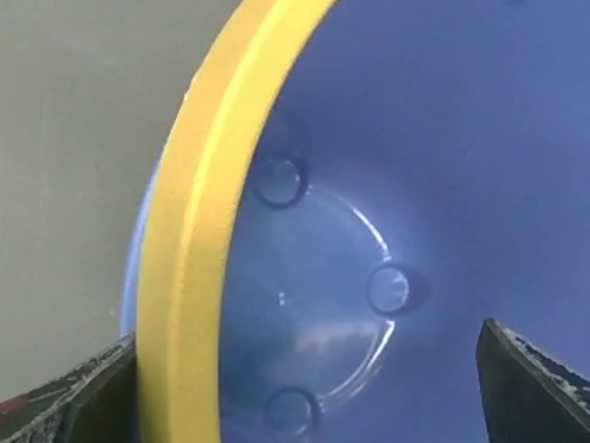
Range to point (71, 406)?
97mm
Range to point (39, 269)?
398mm
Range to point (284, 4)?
128mm
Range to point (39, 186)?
401mm
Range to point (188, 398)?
109mm
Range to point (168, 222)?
114mm
